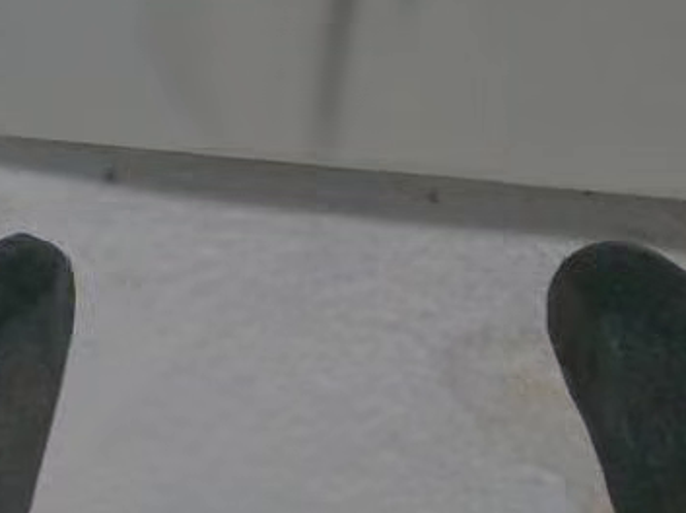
From where the camera stands, is the surface at (362, 409) or the surface at (624, 315) closer?
=> surface at (624, 315)
Compared with the surface at (267, 220), is the surface at (434, 115) closer to the camera?
=> Yes.
Estimate the distance that separates the surface at (267, 220) and the surface at (624, 315). Measure in meters. Leave out the unit.
=> 0.097
How far away from the viewer does the surface at (327, 496) sit? Measure in meters. Leave out the unit.
=> 0.195
What's the range from the camera to the surface at (473, 276)? Measure in meters. Leave out the unit.
=> 0.155
